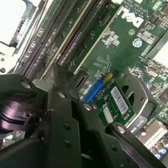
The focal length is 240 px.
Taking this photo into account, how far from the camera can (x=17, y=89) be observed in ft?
0.346

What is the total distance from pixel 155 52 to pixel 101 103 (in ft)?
0.209

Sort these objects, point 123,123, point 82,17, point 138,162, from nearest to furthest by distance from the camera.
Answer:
1. point 138,162
2. point 123,123
3. point 82,17

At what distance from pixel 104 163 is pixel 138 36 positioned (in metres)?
0.153

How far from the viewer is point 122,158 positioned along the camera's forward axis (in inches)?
3.71

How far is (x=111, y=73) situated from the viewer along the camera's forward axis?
0.738 ft

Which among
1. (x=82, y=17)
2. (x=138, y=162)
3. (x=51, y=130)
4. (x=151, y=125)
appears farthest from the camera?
(x=151, y=125)

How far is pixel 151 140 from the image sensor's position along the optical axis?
0.852 ft

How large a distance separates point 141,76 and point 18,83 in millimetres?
153

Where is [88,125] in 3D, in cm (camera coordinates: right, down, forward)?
(0.2, 2.0, 11.3)

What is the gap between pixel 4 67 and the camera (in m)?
0.213

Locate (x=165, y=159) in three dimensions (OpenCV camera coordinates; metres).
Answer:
(0.092, 0.087, 0.286)

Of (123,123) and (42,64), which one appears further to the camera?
(42,64)

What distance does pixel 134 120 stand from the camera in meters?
0.173

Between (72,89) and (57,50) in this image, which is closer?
(72,89)

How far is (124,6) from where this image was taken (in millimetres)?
204

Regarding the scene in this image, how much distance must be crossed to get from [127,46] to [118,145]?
13.5 cm

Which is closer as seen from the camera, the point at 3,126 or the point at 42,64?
the point at 3,126

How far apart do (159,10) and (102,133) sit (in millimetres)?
138

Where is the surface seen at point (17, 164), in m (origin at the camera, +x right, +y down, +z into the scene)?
(-0.021, 0.025, 0.071)

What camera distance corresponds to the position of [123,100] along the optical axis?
0.611ft

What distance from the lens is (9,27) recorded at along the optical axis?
0.627 feet

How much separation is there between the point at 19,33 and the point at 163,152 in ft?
0.665
